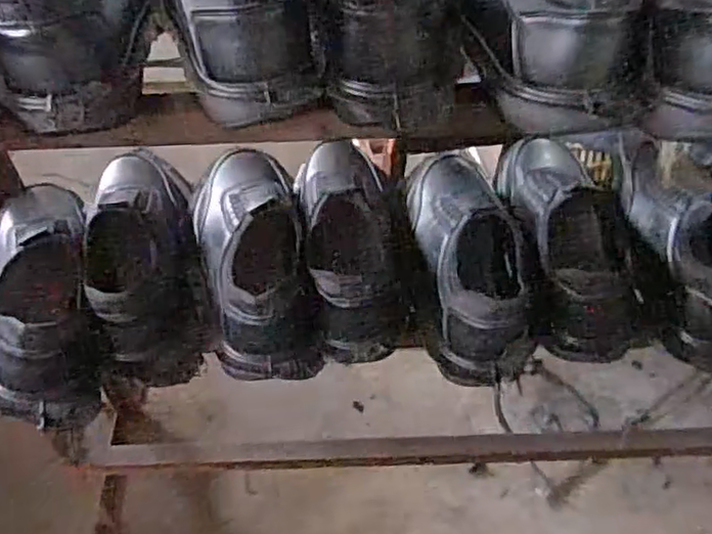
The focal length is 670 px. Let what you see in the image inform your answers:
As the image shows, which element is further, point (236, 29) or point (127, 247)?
point (127, 247)

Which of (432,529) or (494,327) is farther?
(432,529)

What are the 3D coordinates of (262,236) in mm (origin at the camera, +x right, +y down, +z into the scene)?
(-85, -28, 612)

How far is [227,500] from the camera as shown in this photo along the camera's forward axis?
1.186m

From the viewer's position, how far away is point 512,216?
2.124 feet

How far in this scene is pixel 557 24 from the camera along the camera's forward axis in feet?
1.265

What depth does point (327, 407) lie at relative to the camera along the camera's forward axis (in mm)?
1320

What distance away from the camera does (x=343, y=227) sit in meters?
0.644

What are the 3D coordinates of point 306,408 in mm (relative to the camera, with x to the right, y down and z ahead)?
(-98, 279, 1323)

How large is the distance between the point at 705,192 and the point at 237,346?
0.472 meters

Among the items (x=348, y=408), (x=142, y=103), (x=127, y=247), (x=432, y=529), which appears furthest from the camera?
(x=348, y=408)

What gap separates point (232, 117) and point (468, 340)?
283 millimetres

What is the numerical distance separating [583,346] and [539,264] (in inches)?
3.37

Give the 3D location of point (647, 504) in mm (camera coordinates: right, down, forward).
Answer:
(511, 418, 1179)

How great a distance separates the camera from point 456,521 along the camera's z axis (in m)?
1.158

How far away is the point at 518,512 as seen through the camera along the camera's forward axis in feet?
3.831

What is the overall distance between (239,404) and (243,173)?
0.702m

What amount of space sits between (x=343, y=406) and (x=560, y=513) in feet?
1.439

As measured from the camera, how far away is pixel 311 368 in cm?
60.2

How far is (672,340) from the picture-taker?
2.061 feet

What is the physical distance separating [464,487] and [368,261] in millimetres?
720

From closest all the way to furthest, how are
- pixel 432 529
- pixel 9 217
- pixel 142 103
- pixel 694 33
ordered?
pixel 694 33
pixel 142 103
pixel 9 217
pixel 432 529
